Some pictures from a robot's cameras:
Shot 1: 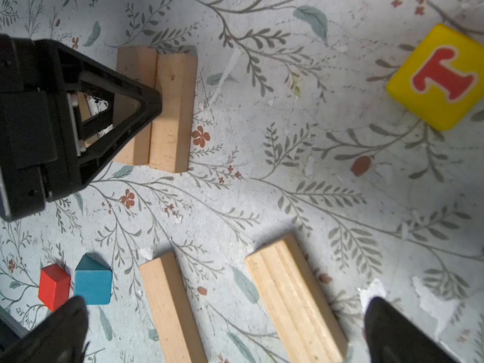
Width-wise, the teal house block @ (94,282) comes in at 3.1 centimetres.
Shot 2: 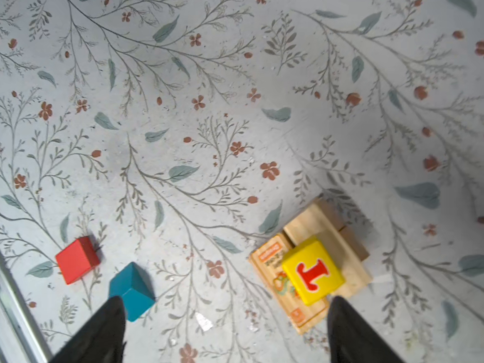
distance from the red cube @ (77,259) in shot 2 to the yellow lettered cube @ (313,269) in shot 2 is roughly 21.7 centimetres
